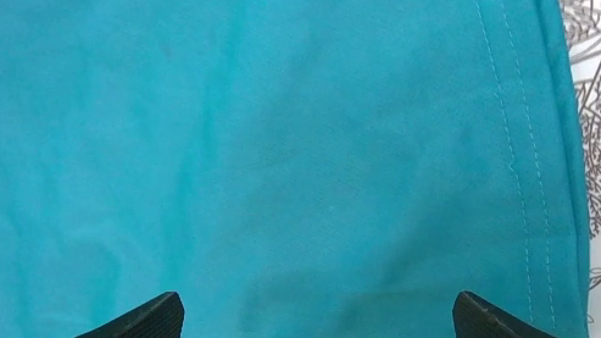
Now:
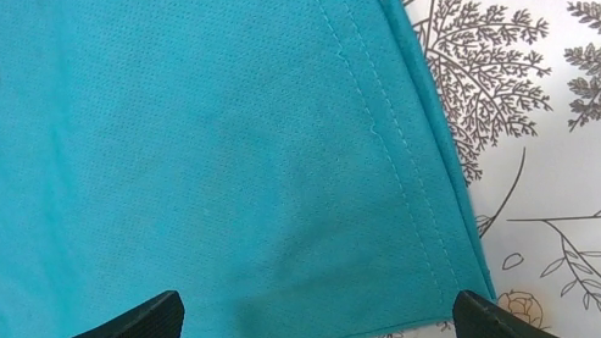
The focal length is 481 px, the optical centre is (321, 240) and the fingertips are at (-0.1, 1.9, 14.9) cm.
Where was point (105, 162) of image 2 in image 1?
[248, 146]
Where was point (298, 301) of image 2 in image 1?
[398, 306]
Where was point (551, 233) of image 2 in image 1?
out of view
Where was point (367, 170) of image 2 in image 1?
[496, 201]
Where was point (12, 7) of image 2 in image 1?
out of view
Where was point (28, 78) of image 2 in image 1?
[197, 57]
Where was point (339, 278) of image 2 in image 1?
[443, 294]
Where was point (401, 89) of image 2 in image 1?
[549, 136]
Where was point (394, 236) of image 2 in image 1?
[505, 265]
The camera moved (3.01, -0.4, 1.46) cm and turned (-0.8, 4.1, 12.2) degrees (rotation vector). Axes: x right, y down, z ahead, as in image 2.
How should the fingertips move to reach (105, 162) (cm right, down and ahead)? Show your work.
In image 1: (248, 146)
Lens distortion: small
Corrected for the turn = (248, 146) rotated by (0.8, -4.1, -12.2) degrees = (193, 159)
Parallax in x = 193 - 105 = 88 px
Pixels from centre = 193 - 321 = -128 px
Depth = (focal length × move right - pixels from centre × move ahead) / parallax = (481 × 3.01 - (-128) × 1.46) / 88 = (1447.81 - (-186.88)) / 88 = 1634.69 / 88 = 18.6 cm
Right of the camera = (x - centre x) × depth / focal length = (105 - 321) × 18.6 / 481 = -8.4 cm
Down from the camera = (y - centre y) × depth / focal length = (162 - 240) × 18.6 / 481 = -3.0 cm
Offset = (right, down, depth) - fingertips = (-8.4, -3.0, 18.6) - (-0.1, 1.9, 14.9) = (-8.3, -4.9, 3.7) cm
Would the fingertips close on that exact spot? no
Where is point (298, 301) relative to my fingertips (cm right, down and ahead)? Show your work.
In image 1: (398, 306)
Lens distortion: small
Corrected for the turn = (398, 306) rotated by (0.8, -4.1, -12.2) degrees = (375, 285)
Parallax in x = 375 - 298 = 77 px
Pixels from centre = 375 - 321 = 54 px
Depth = (focal length × move right - pixels from centre × move ahead) / parallax = (481 × 3.01 - 54 × 1.46) / 77 = (1447.81 - 78.84) / 77 = 1368.97 / 77 = 17.8 cm
Right of the camera = (x - centre x) × depth / focal length = (298 - 321) × 17.8 / 481 = -0.9 cm
Down from the camera = (y - centre y) × depth / focal length = (301 - 240) × 17.8 / 481 = 2.3 cm
Offset = (right, down, depth) - fingertips = (-0.9, 2.3, 17.8) - (-0.1, 1.9, 14.9) = (-0.8, 0.4, 2.9) cm
Would the fingertips close on that exact spot? no
